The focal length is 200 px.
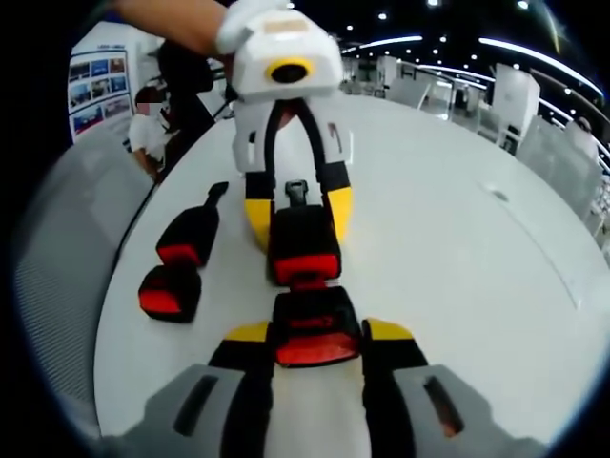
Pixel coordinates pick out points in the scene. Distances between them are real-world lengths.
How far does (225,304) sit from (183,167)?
36.6cm

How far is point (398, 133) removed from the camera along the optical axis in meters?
0.45

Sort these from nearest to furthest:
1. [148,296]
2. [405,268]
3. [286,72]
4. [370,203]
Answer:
[286,72] → [148,296] → [405,268] → [370,203]

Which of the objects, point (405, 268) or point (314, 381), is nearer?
point (314, 381)

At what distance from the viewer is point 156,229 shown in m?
0.21

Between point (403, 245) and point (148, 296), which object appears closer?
point (148, 296)

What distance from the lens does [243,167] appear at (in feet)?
0.48

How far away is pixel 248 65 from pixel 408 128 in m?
0.59

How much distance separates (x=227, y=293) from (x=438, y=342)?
0.17 metres

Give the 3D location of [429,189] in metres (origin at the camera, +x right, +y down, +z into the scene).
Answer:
(0.167, -0.062, 0.246)

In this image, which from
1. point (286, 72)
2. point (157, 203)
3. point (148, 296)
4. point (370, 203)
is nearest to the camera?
point (286, 72)

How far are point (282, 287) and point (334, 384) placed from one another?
81 millimetres

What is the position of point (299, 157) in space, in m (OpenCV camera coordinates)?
(-0.020, -0.128, 0.326)

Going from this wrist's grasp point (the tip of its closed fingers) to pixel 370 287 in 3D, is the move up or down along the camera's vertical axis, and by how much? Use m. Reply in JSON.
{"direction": "up", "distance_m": 0.020}

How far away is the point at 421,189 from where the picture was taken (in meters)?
0.24

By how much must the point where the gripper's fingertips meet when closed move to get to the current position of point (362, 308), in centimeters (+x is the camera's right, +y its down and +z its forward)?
(3.2, -0.8, 0.8)

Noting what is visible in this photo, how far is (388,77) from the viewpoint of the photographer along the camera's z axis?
12.858ft

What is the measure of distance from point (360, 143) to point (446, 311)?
354 mm

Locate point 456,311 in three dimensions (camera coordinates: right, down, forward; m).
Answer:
(0.114, 0.062, 0.120)

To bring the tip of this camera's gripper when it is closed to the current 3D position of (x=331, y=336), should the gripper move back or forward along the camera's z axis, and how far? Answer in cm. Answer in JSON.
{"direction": "back", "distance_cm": 2.9}

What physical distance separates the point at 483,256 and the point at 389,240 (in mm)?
114

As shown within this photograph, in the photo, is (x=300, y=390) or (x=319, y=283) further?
(x=319, y=283)

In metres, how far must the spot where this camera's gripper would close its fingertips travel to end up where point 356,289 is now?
0.04

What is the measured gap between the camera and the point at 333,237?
146 mm

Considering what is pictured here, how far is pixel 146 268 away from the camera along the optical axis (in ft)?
0.54

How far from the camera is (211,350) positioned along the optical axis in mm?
111

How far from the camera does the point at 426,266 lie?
6.09 inches
